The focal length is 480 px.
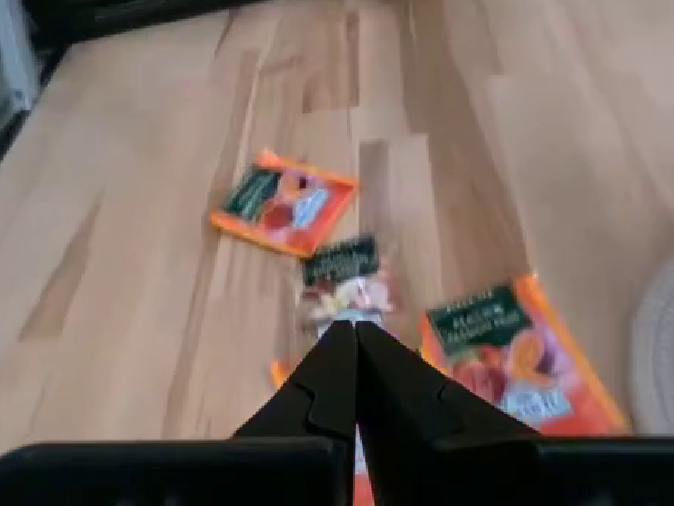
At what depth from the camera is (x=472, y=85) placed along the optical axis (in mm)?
328

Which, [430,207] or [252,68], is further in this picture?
[252,68]

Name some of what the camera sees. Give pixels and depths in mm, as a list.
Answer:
- green-grey sachet [340, 275]: 257 mm
- lone orange sachet [283, 203]: 295 mm

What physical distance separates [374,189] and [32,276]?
0.769 feet

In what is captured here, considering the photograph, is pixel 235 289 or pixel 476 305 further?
pixel 235 289

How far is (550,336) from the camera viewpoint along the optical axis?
217mm

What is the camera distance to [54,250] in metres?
0.318

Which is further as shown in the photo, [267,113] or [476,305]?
[267,113]

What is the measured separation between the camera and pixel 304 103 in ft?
1.163

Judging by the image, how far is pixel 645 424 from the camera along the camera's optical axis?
0.187 m

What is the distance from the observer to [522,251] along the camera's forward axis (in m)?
0.248

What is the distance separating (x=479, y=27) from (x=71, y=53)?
40.8 cm

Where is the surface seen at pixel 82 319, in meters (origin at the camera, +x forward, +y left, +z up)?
(0.279, 0.154, -0.040)

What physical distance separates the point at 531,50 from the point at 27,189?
1.289ft

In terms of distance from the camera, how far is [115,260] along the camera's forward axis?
0.301 metres

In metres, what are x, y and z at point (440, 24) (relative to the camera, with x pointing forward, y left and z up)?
(0.377, -0.081, 0.180)

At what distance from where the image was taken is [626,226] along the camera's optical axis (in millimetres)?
244

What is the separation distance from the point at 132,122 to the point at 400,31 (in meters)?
0.231
